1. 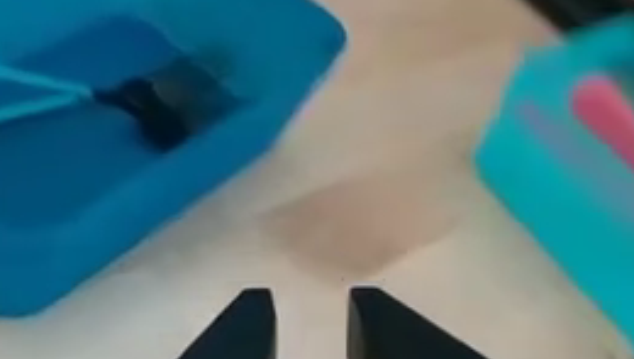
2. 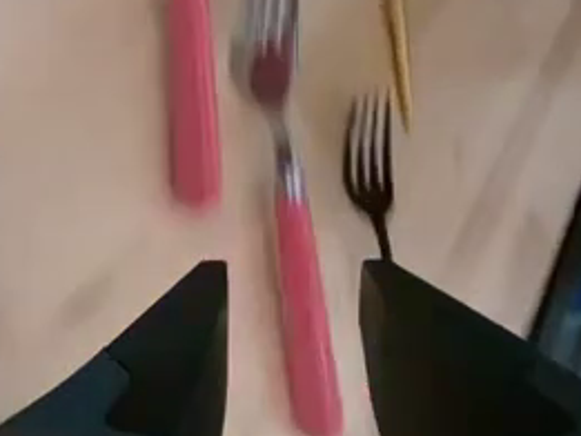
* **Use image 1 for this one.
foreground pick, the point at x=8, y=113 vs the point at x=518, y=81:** point at x=8, y=113
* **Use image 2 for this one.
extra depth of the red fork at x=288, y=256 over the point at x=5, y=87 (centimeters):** 7.5
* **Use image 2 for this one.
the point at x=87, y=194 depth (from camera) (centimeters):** 22.0
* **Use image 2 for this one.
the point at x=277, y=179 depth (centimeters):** 27.7
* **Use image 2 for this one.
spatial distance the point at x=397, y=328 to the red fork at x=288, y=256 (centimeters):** 18.7
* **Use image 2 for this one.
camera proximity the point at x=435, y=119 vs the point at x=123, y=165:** point at x=123, y=165
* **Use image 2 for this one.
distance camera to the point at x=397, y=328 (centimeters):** 8.9
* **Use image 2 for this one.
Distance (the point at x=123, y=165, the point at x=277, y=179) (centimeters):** 6.7
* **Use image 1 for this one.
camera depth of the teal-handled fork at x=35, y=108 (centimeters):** 32.7
